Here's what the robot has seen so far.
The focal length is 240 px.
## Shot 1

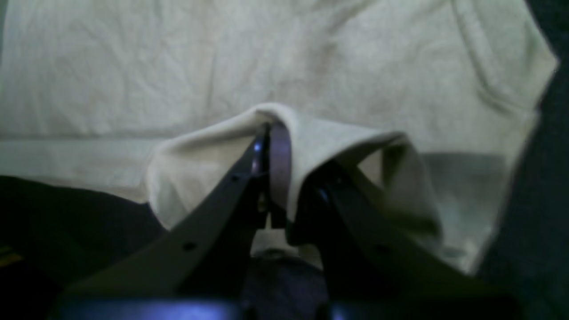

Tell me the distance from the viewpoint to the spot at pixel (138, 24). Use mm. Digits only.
195
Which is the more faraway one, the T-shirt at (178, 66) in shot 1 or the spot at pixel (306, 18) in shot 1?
T-shirt at (178, 66) in shot 1
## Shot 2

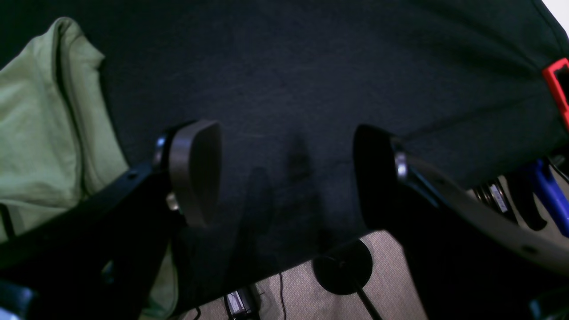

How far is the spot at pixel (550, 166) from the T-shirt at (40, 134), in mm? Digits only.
393
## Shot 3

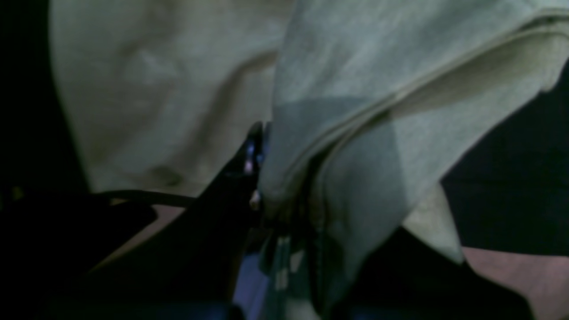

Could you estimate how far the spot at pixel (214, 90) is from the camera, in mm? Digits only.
171
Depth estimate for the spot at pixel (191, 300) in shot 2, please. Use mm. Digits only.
165
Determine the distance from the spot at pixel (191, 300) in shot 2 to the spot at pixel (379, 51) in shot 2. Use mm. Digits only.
223
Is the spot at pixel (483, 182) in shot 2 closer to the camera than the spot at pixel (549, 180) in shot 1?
no
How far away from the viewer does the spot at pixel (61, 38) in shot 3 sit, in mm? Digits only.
183
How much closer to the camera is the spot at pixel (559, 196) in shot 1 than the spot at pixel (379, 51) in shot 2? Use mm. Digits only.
77
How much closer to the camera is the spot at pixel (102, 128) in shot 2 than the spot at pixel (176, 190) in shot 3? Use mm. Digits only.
45
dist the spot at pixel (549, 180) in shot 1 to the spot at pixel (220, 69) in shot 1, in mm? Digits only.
189
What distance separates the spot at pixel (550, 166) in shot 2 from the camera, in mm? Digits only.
199
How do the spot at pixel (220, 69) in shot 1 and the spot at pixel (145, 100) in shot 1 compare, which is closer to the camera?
spot at pixel (220, 69) in shot 1
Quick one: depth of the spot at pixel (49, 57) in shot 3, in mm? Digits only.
197
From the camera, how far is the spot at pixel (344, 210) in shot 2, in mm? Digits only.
172
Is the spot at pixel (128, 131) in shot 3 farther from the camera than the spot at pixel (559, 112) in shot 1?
yes
